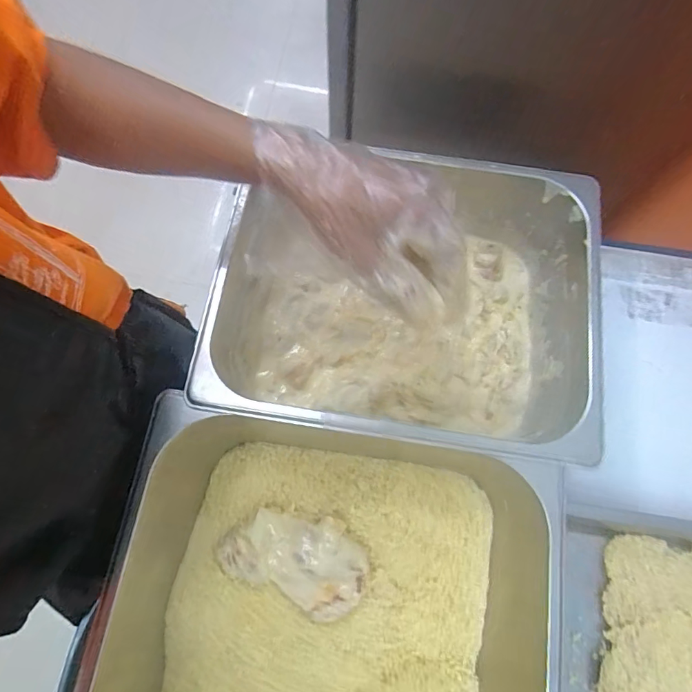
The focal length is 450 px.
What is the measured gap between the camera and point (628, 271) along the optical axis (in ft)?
1.768

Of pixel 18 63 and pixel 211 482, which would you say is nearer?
pixel 18 63

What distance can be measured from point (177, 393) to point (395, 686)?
1.030 ft

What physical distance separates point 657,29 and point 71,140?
0.883 metres

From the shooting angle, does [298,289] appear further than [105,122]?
Yes

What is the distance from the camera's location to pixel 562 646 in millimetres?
423

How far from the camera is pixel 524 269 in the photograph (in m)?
0.489

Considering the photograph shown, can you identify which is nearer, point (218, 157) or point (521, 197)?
point (218, 157)

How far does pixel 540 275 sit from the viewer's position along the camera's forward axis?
1.515 feet

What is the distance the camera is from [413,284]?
297 mm

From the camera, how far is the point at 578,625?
0.430 meters

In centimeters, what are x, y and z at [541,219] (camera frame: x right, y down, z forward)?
(19.2, -12.4, 44.1)

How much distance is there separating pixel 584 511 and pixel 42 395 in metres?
0.440

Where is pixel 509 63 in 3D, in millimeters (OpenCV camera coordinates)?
(355, -612, 973)

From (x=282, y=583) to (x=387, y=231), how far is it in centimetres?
33.8

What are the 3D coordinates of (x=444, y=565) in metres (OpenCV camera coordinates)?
(0.093, 0.207, 0.423)

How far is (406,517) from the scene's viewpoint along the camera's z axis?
430 mm

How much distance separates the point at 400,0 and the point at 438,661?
1.169 meters

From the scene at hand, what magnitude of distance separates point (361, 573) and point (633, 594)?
256mm

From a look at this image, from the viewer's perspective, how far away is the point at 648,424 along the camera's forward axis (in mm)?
492

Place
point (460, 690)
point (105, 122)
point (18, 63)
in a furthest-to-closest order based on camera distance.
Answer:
point (460, 690) > point (105, 122) > point (18, 63)

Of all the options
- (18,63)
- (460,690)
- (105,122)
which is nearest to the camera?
(18,63)

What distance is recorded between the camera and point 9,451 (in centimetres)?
22.4
